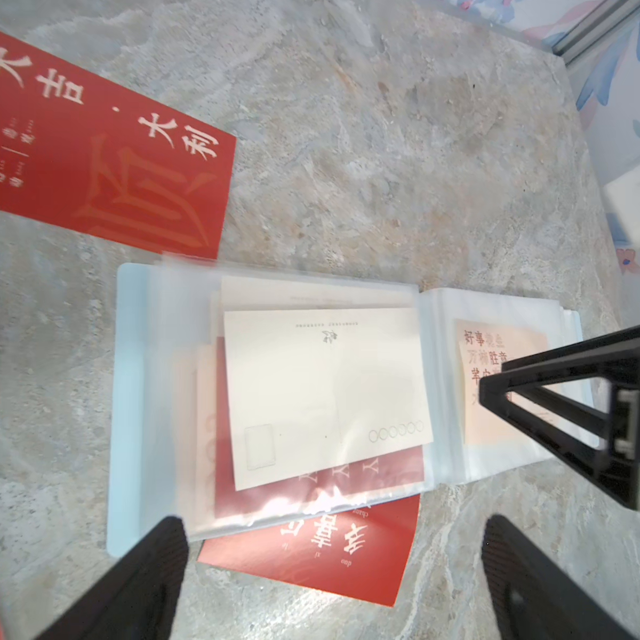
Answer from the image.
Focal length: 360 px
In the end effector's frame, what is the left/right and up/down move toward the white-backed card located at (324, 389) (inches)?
left by 0.3 inches, down by 1.9 inches
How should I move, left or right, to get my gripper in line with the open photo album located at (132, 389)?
left
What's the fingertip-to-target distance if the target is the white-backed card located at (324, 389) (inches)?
5.2 inches
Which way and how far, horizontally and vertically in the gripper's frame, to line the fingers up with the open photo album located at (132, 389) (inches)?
left by 4.4 inches, down by 1.1 inches
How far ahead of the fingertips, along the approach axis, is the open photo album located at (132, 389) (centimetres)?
9.7 centimetres
